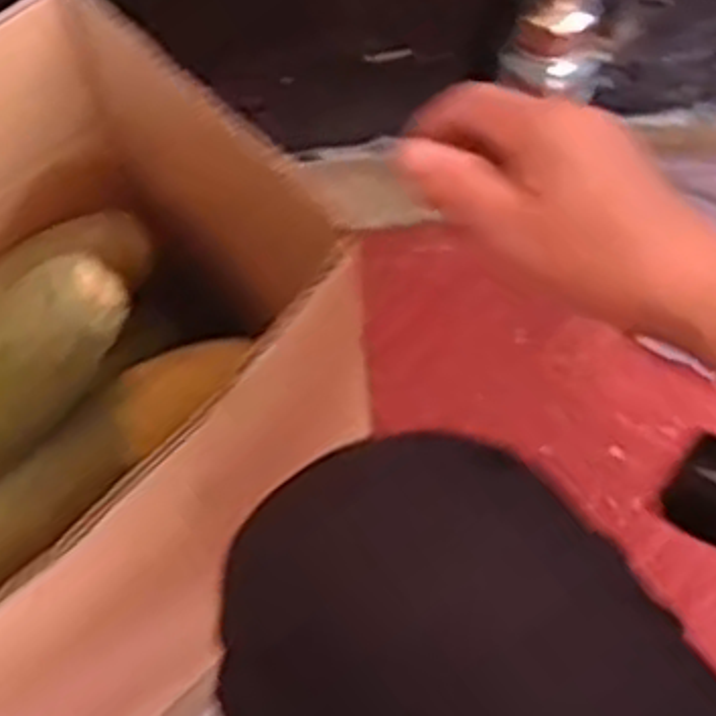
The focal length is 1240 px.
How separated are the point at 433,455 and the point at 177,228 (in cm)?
29.0

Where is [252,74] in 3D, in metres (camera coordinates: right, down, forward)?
(-0.082, -0.221, 0.957)

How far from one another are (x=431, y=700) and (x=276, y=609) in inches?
2.48

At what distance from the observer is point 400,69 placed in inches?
38.04

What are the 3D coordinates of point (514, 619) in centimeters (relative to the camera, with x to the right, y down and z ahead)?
(5.4, 9.1, 43.4)

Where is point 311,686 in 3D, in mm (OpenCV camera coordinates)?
(-17, 118, 443)

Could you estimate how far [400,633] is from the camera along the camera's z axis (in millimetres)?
439

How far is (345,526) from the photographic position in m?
0.439

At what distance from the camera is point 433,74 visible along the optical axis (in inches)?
37.84

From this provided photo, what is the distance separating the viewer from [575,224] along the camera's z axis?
41.6cm

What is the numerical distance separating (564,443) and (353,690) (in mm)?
531

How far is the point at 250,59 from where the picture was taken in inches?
37.32

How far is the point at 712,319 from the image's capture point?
1.336ft

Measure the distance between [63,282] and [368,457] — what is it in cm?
18.2

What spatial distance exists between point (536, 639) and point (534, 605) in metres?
0.012

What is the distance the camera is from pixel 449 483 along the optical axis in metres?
0.437

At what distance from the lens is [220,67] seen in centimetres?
95.3

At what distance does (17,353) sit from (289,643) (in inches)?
7.68
